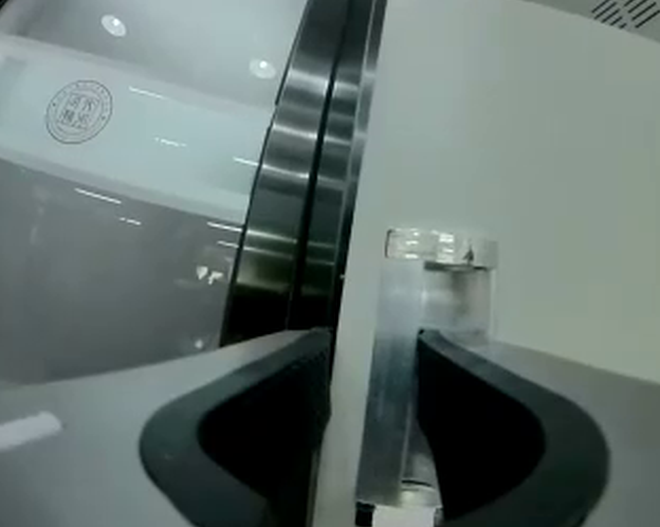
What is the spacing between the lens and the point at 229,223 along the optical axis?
539 mm

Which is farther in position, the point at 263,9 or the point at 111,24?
the point at 263,9

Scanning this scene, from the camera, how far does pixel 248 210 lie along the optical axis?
542 mm

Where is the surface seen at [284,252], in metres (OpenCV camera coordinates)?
(-0.076, -0.017, 0.546)

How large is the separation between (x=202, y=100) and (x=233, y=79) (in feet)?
0.26

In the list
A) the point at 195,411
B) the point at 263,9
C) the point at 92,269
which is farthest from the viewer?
the point at 263,9

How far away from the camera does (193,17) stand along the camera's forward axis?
0.54 meters

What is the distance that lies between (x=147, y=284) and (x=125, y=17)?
0.54 metres

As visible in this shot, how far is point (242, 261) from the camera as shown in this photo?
1.739ft

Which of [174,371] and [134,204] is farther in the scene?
[134,204]

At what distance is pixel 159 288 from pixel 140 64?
42.0cm

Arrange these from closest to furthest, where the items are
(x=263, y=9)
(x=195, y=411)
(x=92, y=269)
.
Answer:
(x=195, y=411) → (x=92, y=269) → (x=263, y=9)

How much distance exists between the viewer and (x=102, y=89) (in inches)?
19.17

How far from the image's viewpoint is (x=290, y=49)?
23.27 inches

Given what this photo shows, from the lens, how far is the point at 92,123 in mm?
482

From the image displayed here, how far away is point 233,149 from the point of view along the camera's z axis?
1.799ft

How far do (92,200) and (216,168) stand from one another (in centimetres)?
21.9

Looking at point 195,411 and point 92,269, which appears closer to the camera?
point 195,411

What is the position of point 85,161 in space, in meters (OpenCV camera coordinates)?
(-0.428, -0.148, 0.479)

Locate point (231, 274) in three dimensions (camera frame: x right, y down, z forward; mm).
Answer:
(-161, 20, 535)

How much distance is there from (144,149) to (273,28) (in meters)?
0.38

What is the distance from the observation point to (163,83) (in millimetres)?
519

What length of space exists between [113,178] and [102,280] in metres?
0.17
